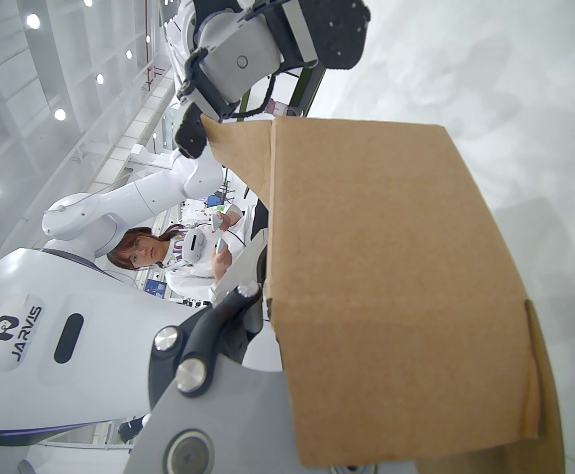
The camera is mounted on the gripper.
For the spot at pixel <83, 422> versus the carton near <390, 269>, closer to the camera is the carton near <390, 269>.
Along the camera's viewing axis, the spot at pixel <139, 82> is 543.2 cm out.
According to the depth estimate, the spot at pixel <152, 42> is 533.6 cm from the camera.
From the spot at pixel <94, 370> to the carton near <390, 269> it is 44.5 cm.
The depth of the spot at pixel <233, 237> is 96.4 cm.
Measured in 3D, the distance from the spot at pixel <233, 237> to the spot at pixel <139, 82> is 690.4 cm.
